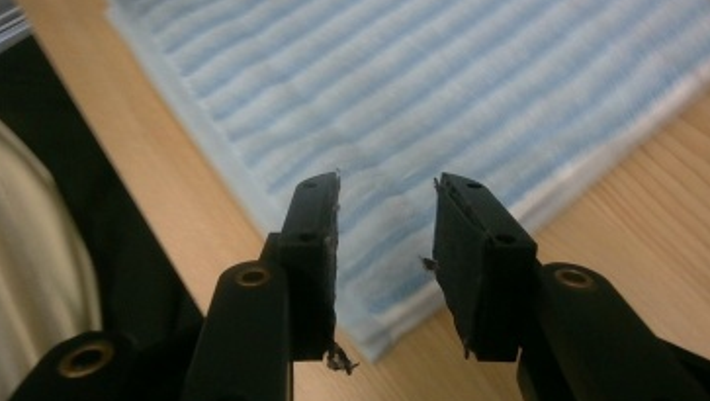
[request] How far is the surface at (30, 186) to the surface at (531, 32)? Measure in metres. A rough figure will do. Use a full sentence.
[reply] Measured point to point, the surface at (30, 186) and the surface at (531, 32) are 0.28 meters apart.
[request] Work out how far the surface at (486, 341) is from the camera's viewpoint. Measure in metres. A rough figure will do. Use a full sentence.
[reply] The camera is separated from the surface at (486, 341) by 0.08 meters.
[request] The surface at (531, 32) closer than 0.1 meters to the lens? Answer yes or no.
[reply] no
